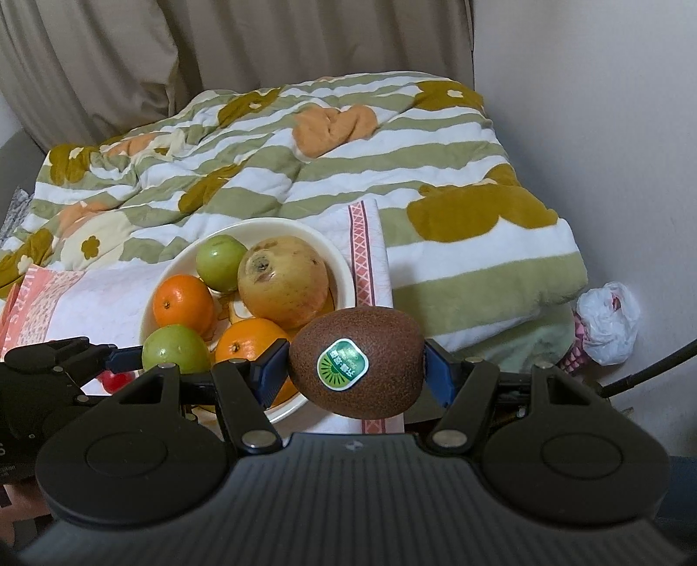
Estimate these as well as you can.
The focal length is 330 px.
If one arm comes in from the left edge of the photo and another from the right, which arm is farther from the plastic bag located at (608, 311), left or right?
left
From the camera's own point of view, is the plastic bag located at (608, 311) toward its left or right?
right
